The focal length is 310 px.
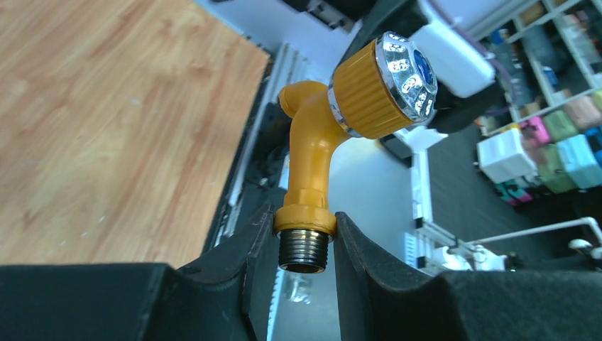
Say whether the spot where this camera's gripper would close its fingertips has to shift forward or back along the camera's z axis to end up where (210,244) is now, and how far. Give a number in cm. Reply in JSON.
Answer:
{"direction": "forward", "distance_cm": 32.0}

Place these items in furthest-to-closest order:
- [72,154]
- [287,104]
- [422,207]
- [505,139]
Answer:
1. [505,139]
2. [422,207]
3. [72,154]
4. [287,104]

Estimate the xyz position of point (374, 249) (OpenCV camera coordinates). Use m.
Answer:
(0.020, 0.022, 0.090)

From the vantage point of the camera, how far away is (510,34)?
4.490 metres

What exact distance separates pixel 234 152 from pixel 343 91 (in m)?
0.461

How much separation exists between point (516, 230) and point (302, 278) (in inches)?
160.15

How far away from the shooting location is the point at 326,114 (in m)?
0.136

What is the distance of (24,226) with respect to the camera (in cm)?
34.4

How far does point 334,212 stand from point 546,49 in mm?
4997

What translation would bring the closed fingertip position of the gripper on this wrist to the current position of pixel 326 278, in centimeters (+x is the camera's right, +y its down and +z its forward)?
(3.9, 18.0, 43.2)

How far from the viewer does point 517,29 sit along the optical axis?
172.94 inches

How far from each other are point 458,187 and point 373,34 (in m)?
3.289

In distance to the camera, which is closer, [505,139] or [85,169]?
[85,169]

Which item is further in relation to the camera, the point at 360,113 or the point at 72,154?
the point at 72,154

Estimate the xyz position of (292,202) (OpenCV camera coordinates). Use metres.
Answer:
(-0.006, 0.012, 0.127)

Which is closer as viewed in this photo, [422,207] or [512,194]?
[422,207]

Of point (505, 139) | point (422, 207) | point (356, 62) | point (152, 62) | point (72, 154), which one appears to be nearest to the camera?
point (356, 62)

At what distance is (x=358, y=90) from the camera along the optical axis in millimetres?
117

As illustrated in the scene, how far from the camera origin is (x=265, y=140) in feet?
1.892

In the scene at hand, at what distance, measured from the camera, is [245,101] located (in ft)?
2.037

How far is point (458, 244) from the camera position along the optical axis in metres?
0.891

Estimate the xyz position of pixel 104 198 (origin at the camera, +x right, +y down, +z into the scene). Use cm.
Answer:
(-26.9, 3.3, 40.3)

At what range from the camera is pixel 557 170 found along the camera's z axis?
330.6 cm

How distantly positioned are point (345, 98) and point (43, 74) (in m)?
0.486

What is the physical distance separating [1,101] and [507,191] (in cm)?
437.8

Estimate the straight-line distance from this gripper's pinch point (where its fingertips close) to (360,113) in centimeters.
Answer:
5.6

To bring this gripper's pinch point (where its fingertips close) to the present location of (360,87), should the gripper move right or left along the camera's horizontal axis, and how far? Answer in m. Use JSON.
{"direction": "right", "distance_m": 0.021}
